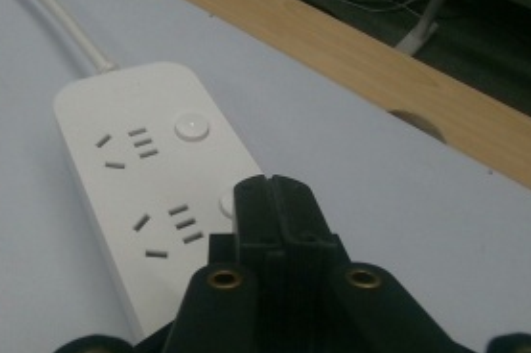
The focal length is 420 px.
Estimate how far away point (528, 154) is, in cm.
27.0
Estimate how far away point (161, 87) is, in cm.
18.9
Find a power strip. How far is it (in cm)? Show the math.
Pixel: (144, 185)
Endpoints: (95, 214), (249, 157)
Apparent size = √((249 − 95)² + (214 − 157)²) = 164 px
Physical size ≈ 6.5 cm
Distance = focal length × physical size / apparent size = 420 × 6.5 / 164 = 16.6 cm
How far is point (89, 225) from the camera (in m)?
0.18
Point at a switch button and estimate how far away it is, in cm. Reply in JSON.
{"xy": [190, 127], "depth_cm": 17.5}
